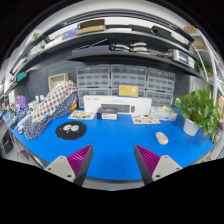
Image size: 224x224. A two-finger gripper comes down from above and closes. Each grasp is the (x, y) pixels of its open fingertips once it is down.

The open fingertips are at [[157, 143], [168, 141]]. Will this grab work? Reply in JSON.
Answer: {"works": true}

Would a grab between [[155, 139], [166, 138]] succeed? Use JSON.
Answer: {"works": true}

